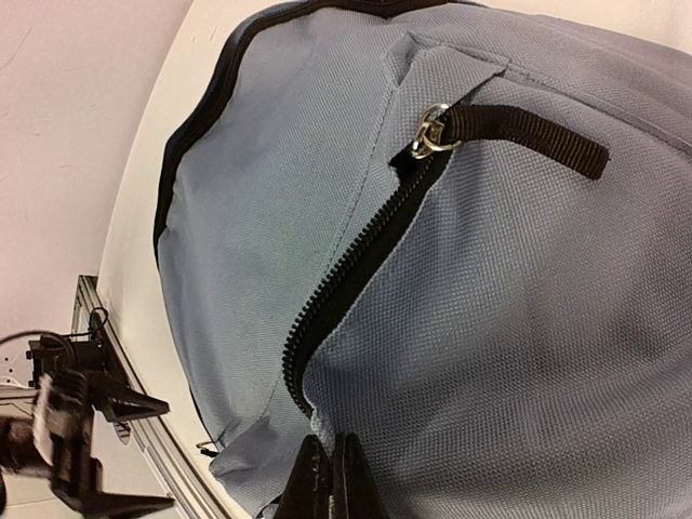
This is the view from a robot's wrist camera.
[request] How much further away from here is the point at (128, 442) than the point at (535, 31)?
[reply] 389 millimeters
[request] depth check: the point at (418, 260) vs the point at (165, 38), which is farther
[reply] the point at (165, 38)
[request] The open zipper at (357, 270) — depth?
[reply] 127 millimeters
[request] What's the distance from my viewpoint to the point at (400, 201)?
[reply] 128 millimeters
